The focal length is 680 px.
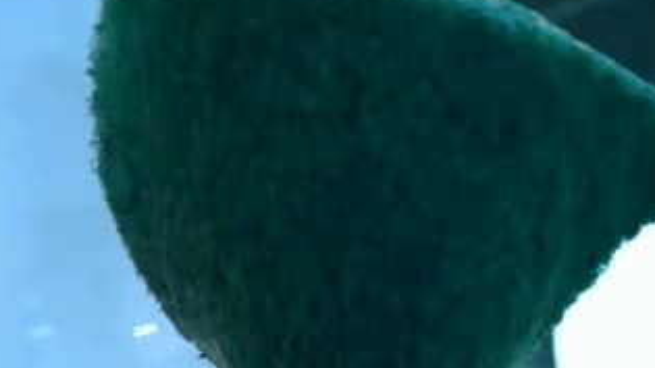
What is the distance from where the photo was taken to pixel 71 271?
26.2 cm

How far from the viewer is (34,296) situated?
0.260 metres

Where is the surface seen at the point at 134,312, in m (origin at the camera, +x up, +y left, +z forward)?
(-0.051, 0.075, 0.266)

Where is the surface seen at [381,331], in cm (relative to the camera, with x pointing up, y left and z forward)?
(-1.3, -0.5, 5.9)

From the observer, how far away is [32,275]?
0.853 ft

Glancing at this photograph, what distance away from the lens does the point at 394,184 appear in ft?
0.193

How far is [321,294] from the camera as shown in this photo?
2.36 inches

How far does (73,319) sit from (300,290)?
8.97 inches

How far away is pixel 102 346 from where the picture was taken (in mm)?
264

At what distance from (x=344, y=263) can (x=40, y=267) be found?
0.758 ft

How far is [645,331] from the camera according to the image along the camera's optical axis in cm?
29.8

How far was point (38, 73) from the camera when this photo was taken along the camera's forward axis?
259 mm

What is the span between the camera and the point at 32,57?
0.258 metres

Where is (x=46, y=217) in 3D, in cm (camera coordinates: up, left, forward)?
(-1.3, 10.6, 26.0)
